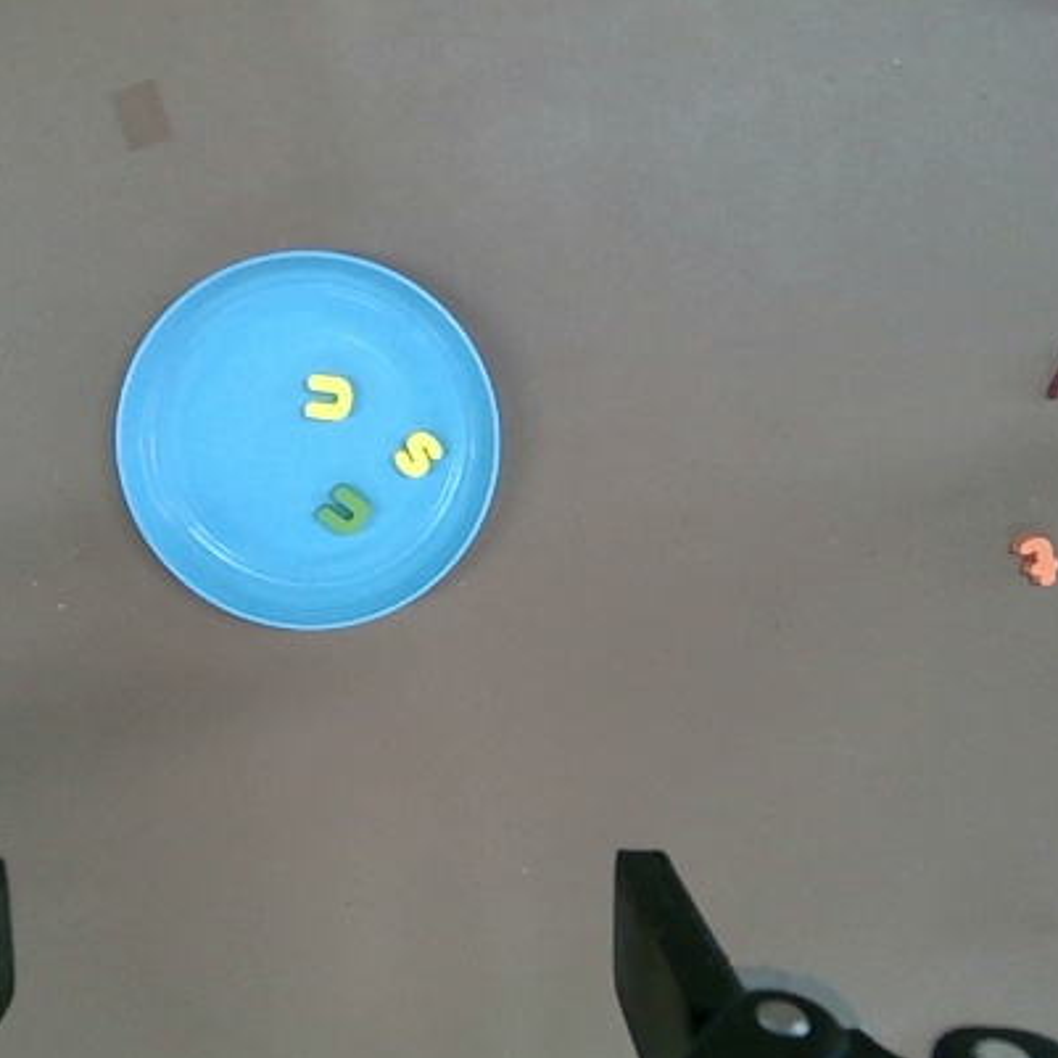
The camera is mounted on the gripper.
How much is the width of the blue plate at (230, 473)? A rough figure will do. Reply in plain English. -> Edge to edge, the blue plate at (230, 473) spans 20 centimetres.
